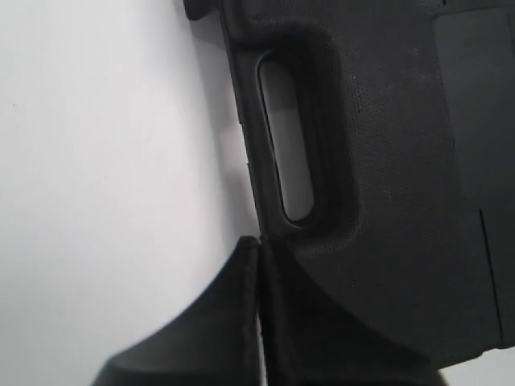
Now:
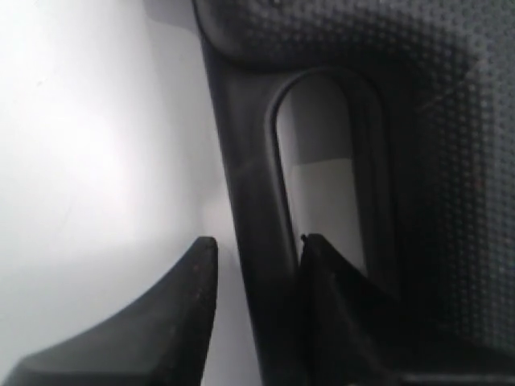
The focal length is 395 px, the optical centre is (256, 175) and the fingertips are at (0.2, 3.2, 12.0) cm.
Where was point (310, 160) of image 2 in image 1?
[277, 108]
